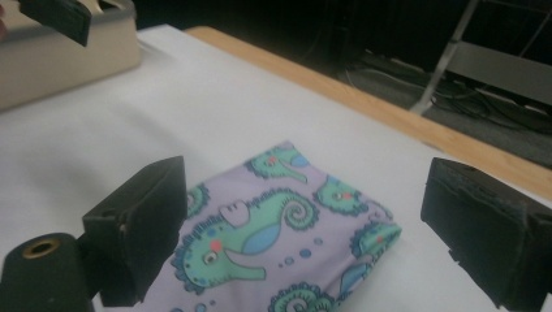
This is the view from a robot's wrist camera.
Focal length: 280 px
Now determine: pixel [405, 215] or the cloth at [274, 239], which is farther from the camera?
pixel [405, 215]
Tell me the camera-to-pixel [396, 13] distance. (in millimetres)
1853 mm
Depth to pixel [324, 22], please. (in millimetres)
1431 mm
